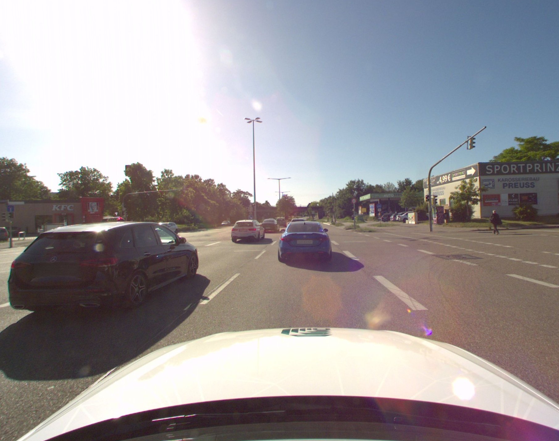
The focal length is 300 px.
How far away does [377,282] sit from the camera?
6963 millimetres

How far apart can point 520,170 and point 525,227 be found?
989 cm

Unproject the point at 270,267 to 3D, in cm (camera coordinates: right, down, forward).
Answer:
(-27, 145, 941)

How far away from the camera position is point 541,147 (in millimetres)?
52782

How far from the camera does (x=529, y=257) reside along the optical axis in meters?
9.78

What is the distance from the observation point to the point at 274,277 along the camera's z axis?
7.76 m

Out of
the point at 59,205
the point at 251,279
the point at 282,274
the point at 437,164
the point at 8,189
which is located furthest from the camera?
the point at 8,189

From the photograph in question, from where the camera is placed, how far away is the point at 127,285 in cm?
522

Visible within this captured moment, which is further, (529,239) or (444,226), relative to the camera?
(444,226)

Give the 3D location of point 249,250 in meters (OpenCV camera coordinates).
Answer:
(-1.39, 1.41, 14.35)

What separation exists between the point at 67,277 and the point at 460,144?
75.0 feet

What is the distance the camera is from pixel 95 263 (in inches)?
177

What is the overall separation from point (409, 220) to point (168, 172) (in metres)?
46.6

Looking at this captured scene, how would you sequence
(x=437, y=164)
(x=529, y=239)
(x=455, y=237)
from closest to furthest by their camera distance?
(x=529, y=239), (x=455, y=237), (x=437, y=164)

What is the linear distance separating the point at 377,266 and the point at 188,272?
17.8ft

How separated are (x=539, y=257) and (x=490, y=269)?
3403mm

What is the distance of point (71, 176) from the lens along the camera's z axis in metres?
75.9

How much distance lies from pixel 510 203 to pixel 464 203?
5235 millimetres

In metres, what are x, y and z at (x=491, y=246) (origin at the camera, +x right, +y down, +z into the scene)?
(9.64, 1.19, 12.95)

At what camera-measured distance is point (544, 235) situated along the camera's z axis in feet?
53.1

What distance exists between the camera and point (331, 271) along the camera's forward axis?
332 inches

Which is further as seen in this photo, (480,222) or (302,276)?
(480,222)

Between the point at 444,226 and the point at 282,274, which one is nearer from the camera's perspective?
the point at 282,274
